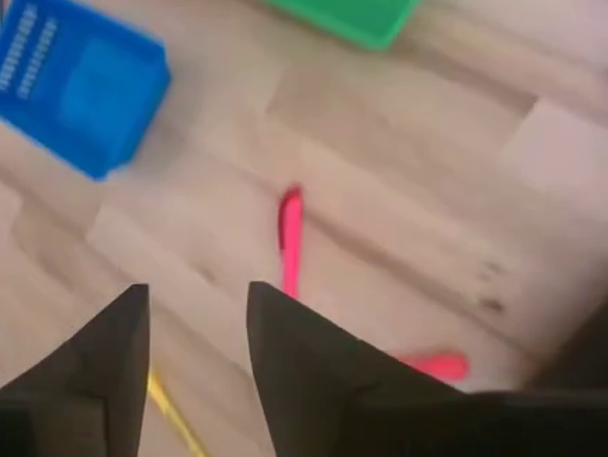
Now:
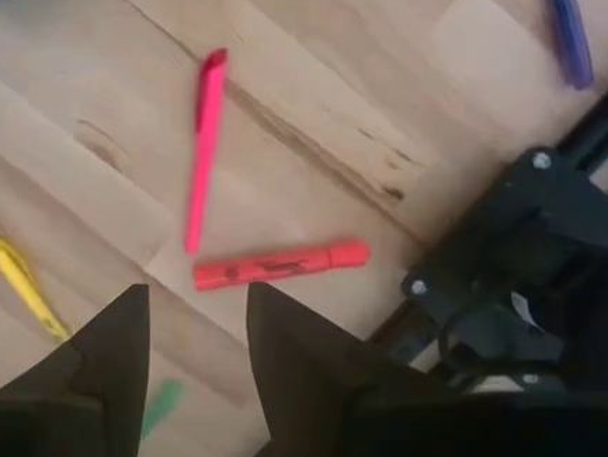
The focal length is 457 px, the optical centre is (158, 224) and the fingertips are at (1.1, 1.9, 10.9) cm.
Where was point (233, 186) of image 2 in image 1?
[322, 299]
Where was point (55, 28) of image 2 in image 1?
[169, 183]
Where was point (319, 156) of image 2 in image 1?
[403, 271]
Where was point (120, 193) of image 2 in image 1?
[222, 306]
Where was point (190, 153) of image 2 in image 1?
[281, 272]
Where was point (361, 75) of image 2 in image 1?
[438, 197]
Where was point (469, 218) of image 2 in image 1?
[591, 333]
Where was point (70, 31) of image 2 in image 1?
[180, 184]
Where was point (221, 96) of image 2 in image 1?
[299, 222]
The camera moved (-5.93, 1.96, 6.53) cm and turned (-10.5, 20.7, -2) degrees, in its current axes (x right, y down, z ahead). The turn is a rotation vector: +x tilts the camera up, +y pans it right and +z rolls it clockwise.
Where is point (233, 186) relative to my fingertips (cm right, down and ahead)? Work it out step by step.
In image 1: (322, 299)
Lens distortion: small
Without the rotation = (322, 299) rotated by (10.5, -20.7, 2) degrees = (148, 214)
Parallax in x = 148 - 233 = -85 px
Pixels from centre = 148 - 158 = -10 px
Depth = (focal length * move right - pixels from centre * move ahead) / parallax = (457 * (-5.93) - (-10) * 6.53) / (-85) = (-2710.01 - (-65.3)) / (-85) = -2644.71 / (-85) = 31.1 cm
Right of the camera = (x - centre x) * depth / focal length = (233 - 158) * 31.1 / 457 = 5.1 cm
Down from the camera = (y - centre y) * depth / focal length = (186 - 224) * 31.1 / 457 = -2.6 cm
Offset = (right, down, depth) - fingertips = (5.1, -2.6, 31.1) - (1.1, 1.9, 10.9) = (4.0, -4.5, 20.2) cm
If I closed now, would that point be between the fingertips? no
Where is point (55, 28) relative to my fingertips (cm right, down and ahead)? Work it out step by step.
In image 1: (169, 183)
Lens distortion: small
Without the rotation = (169, 183) rotated by (10.5, -20.7, 2) degrees = (-2, 87)
Parallax in y = 87 - 28 = 59 px
Pixels from centre = 87 - 224 = -137 px
Depth = (focal length * move down - pixels from centre * move ahead) / parallax = (457 * 1.96 - (-137) * 6.53) / 59 = (895.72 - (-894.61)) / 59 = 1790.33 / 59 = 30.3 cm
Right of the camera = (x - centre x) * depth / focal length = (55 - 158) * 30.3 / 457 = -6.8 cm
Down from the camera = (y - centre y) * depth / focal length = (28 - 224) * 30.3 / 457 = -13.0 cm
Offset = (right, down, depth) - fingertips = (-6.8, -13.0, 30.3) - (1.1, 1.9, 10.9) = (-7.9, -14.9, 19.4) cm
If I closed now, would that point be between the fingertips? no
